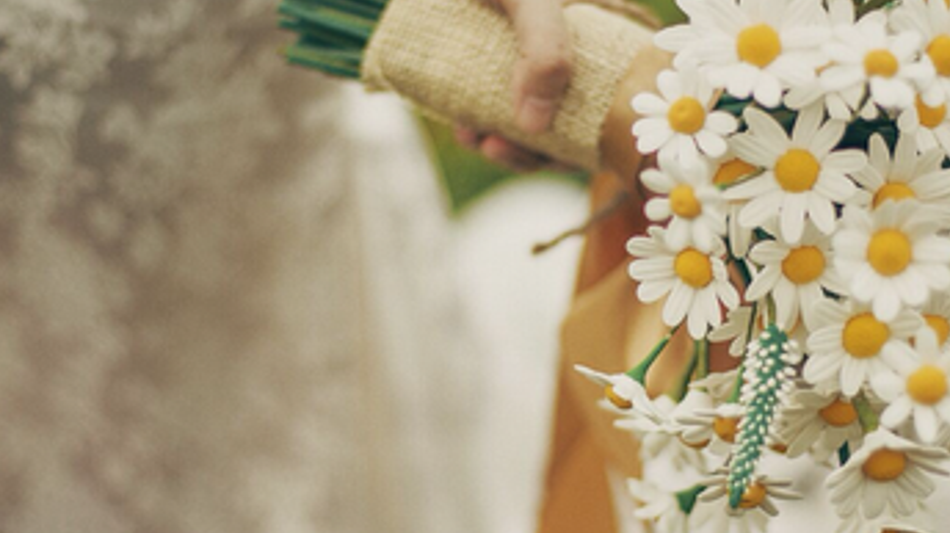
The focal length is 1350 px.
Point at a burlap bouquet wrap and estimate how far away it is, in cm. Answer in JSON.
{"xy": [484, 62], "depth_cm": 56.9}
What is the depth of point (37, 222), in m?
0.70
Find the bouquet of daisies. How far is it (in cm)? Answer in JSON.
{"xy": [846, 161], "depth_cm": 41.8}
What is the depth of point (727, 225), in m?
0.43
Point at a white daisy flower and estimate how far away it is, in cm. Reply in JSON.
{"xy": [749, 31], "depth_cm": 42.7}
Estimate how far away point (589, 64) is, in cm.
56.1
